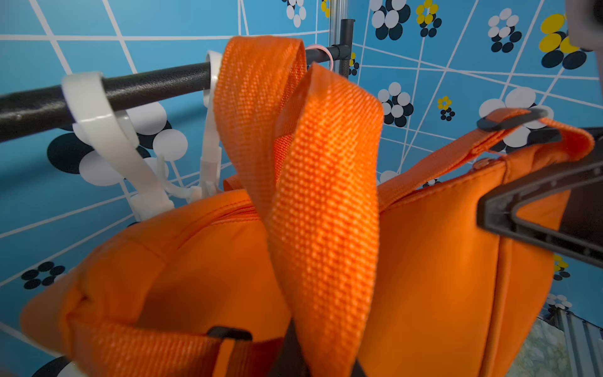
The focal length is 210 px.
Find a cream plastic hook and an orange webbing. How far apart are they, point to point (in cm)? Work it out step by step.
Cream plastic hook: at (107, 132), depth ≈ 10.7 cm
Orange webbing: at (340, 156), depth ≈ 5.5 cm
Gap in the image plane ≈ 11.2 cm
Depth gap = 10.7 − 5.5 = 5.2 cm
Total distance = √(gap in the image plane² + depth gap²) = √(11.2² + 5.2²) = 12.3 cm
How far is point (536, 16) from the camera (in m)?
0.388
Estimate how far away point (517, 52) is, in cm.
42.3
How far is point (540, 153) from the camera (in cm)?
9.6
